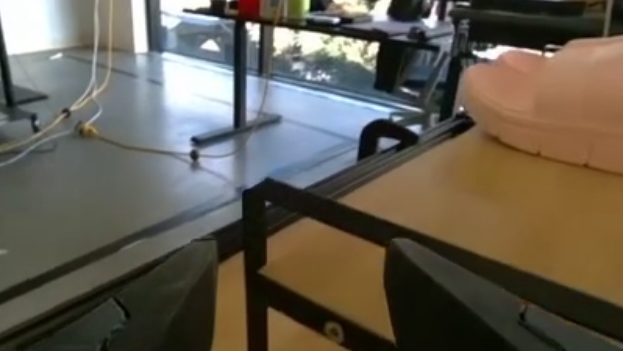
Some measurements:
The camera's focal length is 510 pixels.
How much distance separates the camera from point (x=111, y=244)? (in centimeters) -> 174.9
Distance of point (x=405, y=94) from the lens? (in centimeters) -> 287.3
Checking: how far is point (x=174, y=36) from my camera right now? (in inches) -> 167.5
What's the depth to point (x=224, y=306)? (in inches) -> 14.9
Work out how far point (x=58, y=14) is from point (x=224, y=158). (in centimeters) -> 255.7
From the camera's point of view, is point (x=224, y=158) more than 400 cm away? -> Nope.
